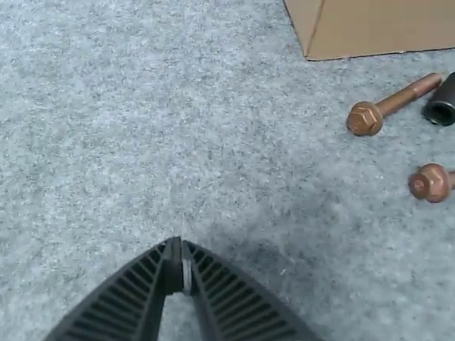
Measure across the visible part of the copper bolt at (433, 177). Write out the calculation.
Actual span ≈ 1.9 cm
Endpoints: (427, 200), (437, 164)
Span in pixels = √((437 − 427)² + (200 − 164)²) = 37 px
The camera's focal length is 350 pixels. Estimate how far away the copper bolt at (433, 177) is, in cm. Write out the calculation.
Distance from the camera = focal length × actual span / span in pixels = 350 × 1.9 / 37 = 18.0 cm
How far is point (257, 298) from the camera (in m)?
0.09
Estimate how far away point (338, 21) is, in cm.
21.7
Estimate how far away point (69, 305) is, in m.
0.16
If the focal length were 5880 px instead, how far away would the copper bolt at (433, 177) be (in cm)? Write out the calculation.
Distance from the camera = focal length × actual span / span in pixels = 5880 × 1.9 / 37 = 301.9 cm
